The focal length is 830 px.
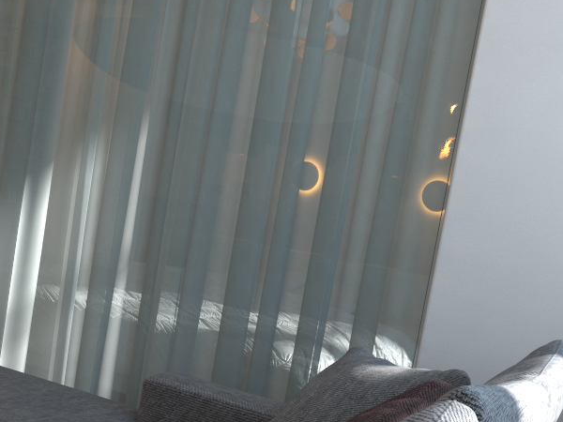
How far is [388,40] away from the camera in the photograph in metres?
2.28

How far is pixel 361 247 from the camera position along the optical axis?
227 cm

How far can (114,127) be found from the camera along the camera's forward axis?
8.79 ft

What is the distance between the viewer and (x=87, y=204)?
2.71 m

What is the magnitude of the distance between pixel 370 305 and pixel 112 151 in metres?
0.99

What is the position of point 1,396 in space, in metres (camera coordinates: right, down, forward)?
(-0.73, 0.48, 2.14)

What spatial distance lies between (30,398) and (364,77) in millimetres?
1244

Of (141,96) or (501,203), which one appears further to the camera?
(141,96)

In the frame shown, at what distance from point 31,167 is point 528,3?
1653 millimetres

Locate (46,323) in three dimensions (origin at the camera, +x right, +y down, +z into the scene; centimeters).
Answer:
(-79, 38, 276)

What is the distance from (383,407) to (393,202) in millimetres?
1104

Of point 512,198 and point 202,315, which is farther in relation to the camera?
point 202,315

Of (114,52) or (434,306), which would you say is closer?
(434,306)

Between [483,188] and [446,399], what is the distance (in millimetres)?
1269

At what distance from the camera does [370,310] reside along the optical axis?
7.38ft

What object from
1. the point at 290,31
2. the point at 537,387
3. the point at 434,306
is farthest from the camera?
the point at 290,31

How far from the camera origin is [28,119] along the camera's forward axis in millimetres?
2841

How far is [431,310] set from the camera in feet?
7.14

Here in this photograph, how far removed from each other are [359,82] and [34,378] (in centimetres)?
126

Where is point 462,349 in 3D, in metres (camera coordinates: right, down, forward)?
(0.47, 0.36, 2.13)

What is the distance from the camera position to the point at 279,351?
237 centimetres

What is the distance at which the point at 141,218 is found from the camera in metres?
2.61

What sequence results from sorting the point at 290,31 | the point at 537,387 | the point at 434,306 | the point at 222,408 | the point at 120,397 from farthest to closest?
the point at 120,397 → the point at 290,31 → the point at 434,306 → the point at 222,408 → the point at 537,387
